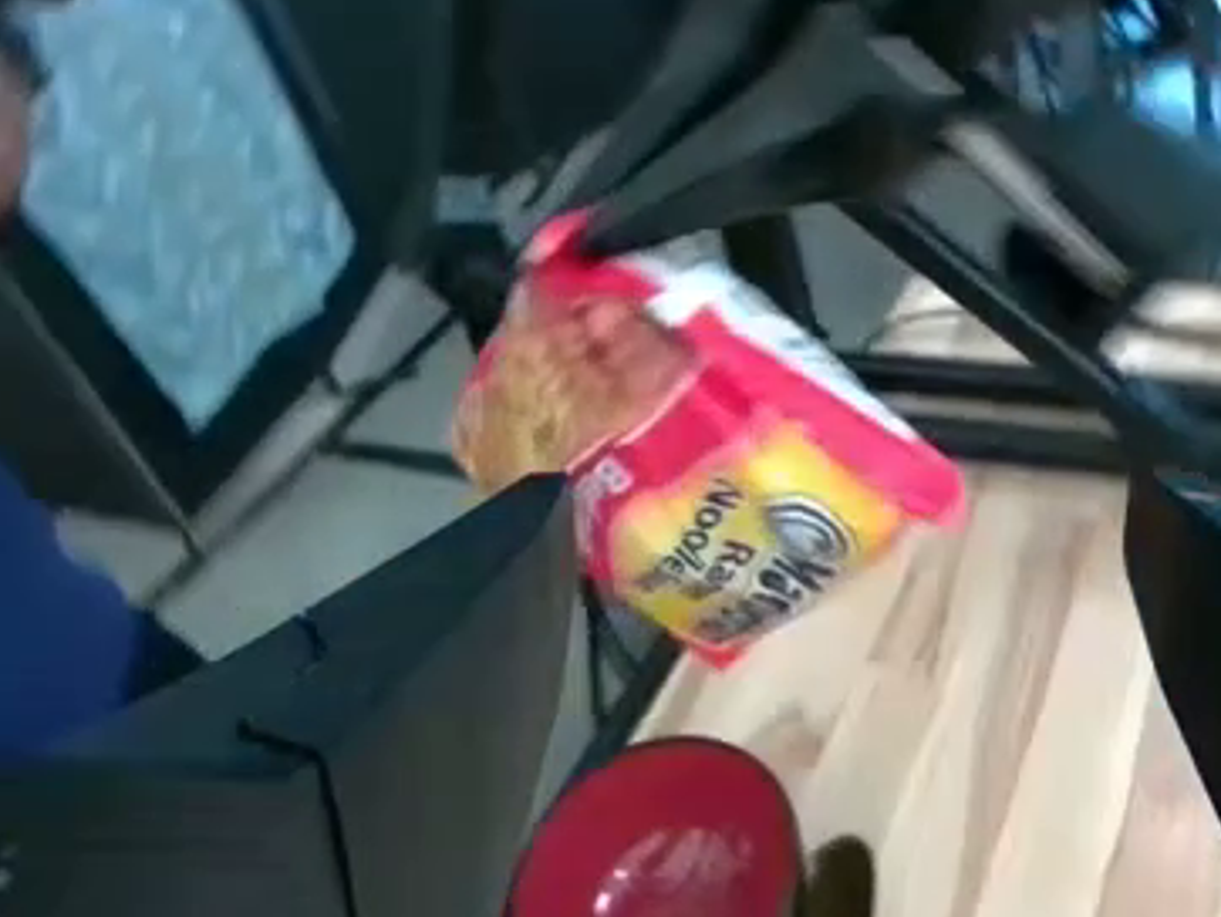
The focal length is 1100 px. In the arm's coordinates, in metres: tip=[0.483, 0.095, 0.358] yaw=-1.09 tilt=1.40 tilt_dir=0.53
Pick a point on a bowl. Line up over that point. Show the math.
Bowl: at (659, 851)
Going straight down, the gripper lands: below the image
Error right in the image: about -0.146 m
Error up in the image: about 0.194 m
Image right, in the arm's axes = (cos(yaw), sin(yaw)) = (cos(-1.09), sin(-1.09)) = (0.462, -0.887)
Image up, in the arm's axes = (-sin(yaw), cos(yaw)) = (0.887, 0.462)
Move = error right * image right + error up * image up = -0.146 * (0.462, -0.887) + 0.194 * (0.887, 0.462) = (0.105, 0.219) m
Target = tip + move = (0.483, 0.095) + (0.105, 0.219) = (0.588, 0.314) m
Distance to move = sqrt(0.105^2 + 0.219^2) = 0.243 m
Lined up to begin with (within 0.02 m)? 0.243 >= 0.02, so no
